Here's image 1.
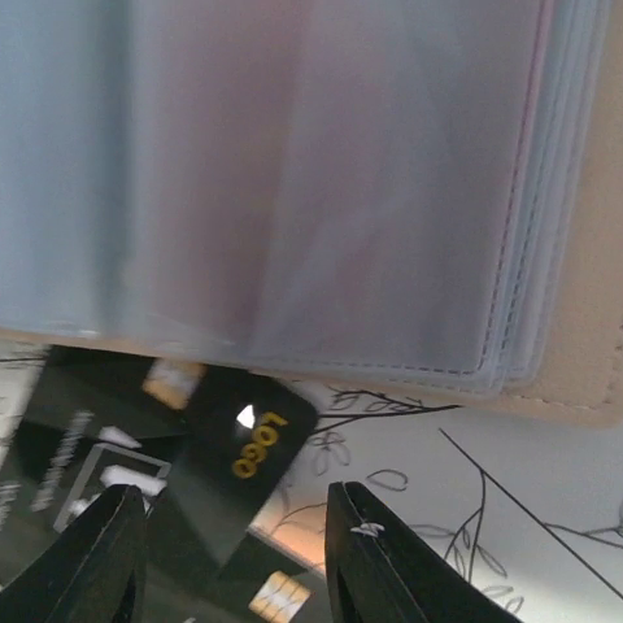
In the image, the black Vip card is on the left.
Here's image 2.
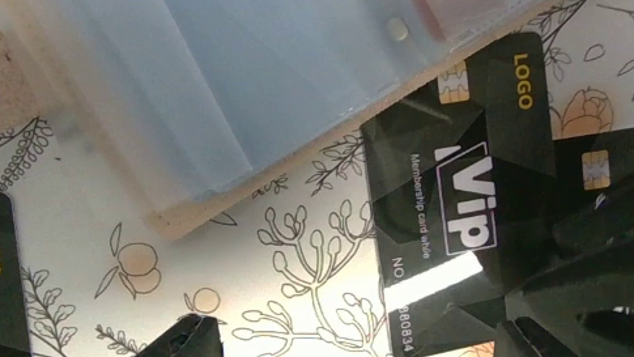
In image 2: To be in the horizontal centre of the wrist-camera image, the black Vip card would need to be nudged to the left.
